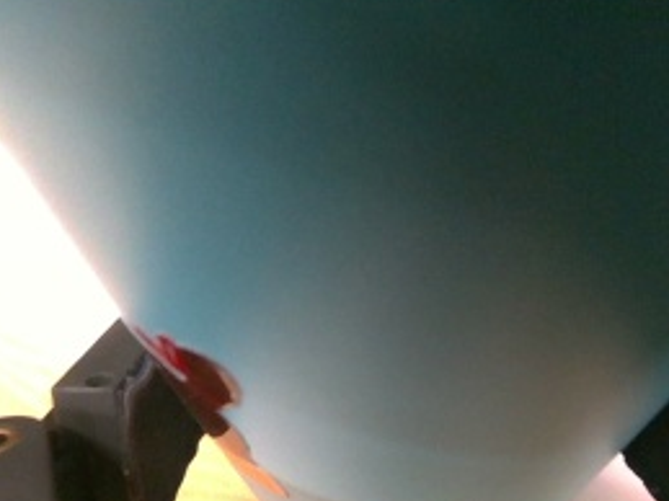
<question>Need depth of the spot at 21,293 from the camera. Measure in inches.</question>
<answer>~8.7 in.</answer>
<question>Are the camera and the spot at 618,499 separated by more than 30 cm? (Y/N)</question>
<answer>N.</answer>
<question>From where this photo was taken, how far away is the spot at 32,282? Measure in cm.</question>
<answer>~22.4 cm.</answer>
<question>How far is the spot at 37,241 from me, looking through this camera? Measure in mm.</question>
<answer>~242 mm.</answer>
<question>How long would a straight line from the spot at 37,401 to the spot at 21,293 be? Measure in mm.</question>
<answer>~53 mm.</answer>
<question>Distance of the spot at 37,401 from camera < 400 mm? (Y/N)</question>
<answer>Y.</answer>
